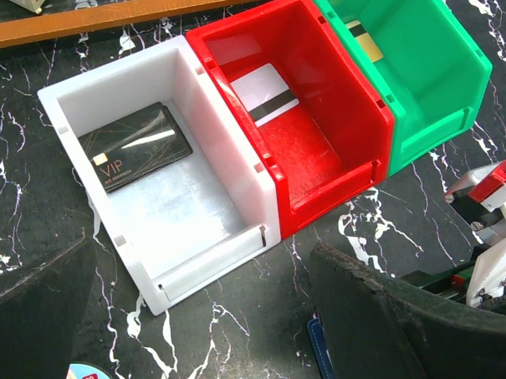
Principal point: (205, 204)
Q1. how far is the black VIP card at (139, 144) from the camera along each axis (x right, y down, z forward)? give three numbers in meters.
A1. -0.060, -0.055, 0.329

